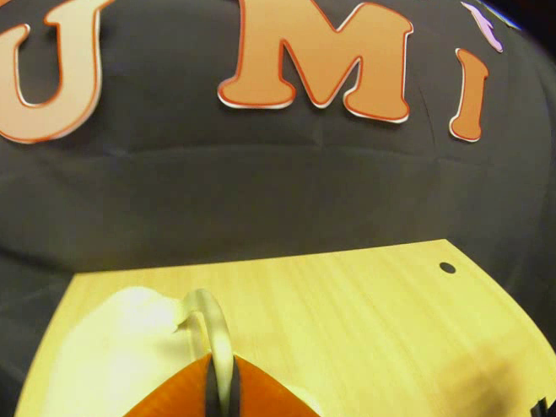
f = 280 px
From where this photo was taken, how far away is the spot at x=121, y=202?
=> approx. 16.7 inches
From where this photo was taken, how far away is the spot at x=143, y=54?
=> approx. 12.2 inches
From where this photo was taken, how far away is the spot at x=360, y=246?
=> approx. 25.0 inches
From where this photo was taken, how far away is the spot at x=24, y=222?
=> approx. 14.4 inches
From where this photo was taken, how far away is the spot at x=325, y=127?
=> approx. 18.1 inches
From where this photo was taken, how far away is the spot at x=38, y=208?
=> approx. 14.5 inches
